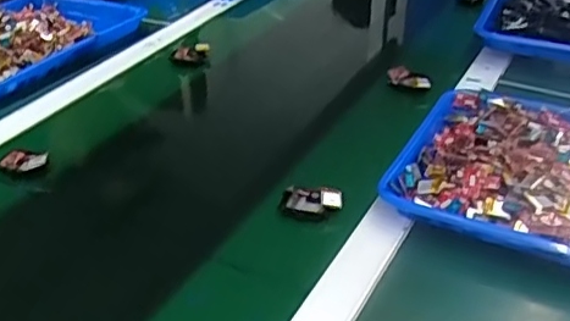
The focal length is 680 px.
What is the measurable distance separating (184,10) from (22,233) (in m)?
0.46

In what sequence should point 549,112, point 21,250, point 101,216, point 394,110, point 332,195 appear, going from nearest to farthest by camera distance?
point 332,195
point 549,112
point 394,110
point 21,250
point 101,216

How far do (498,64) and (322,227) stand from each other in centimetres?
37.1

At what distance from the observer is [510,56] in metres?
0.87

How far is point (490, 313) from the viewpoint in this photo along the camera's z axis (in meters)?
0.53

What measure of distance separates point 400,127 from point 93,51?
1.404 ft

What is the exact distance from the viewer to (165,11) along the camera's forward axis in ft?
3.66

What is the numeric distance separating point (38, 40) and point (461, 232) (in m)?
0.60

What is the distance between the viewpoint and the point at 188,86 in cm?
243.2

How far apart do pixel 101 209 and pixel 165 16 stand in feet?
1.80

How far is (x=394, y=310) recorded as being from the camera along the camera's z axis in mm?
512

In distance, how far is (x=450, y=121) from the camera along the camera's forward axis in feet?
2.40

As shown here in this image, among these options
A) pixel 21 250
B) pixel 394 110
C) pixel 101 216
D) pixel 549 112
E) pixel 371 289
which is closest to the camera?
pixel 371 289

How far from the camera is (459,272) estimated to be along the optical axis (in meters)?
0.57

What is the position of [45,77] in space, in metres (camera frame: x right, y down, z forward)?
(-0.308, -0.107, 0.858)

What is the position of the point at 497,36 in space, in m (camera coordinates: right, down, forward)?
(0.270, -0.159, 0.889)

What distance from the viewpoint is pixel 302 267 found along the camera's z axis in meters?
0.68

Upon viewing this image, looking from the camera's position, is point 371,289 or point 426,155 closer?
point 371,289

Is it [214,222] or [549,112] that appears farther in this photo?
[214,222]

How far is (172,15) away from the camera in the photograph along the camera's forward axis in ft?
3.60

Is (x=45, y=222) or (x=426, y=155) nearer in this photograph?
(x=426, y=155)

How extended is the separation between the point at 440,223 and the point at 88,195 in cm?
103.2

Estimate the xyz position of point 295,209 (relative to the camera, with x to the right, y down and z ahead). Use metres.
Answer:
(0.010, 0.045, 0.624)
